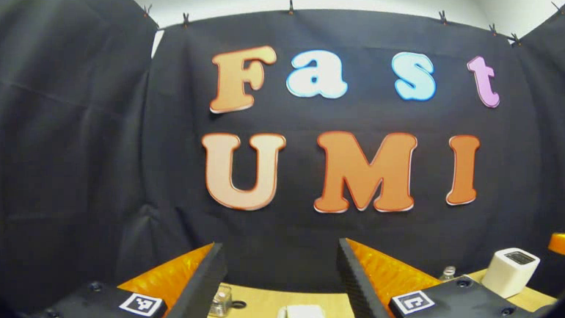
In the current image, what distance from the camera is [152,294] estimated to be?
3.02 inches

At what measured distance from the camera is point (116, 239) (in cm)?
64.1

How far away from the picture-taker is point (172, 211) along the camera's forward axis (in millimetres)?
888

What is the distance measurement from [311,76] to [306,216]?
0.59 metres

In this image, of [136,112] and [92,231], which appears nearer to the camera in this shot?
[92,231]

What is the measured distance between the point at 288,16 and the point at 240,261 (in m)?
1.24

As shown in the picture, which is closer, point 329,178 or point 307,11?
point 329,178

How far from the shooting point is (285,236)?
2.625ft

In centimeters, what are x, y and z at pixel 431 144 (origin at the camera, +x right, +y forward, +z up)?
(55.1, 73.9, 4.8)

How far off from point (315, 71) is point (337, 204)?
22.57 inches

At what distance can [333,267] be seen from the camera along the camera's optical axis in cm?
76.1

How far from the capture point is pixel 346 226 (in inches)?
30.21

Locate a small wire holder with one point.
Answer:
[221, 302]

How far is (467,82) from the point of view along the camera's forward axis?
0.72 meters

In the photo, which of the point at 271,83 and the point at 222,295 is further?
the point at 271,83

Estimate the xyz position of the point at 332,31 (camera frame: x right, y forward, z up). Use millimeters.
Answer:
(224, 874, 627)

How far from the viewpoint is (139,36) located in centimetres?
79.1

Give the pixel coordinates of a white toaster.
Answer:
[510, 270]

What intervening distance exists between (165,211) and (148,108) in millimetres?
518
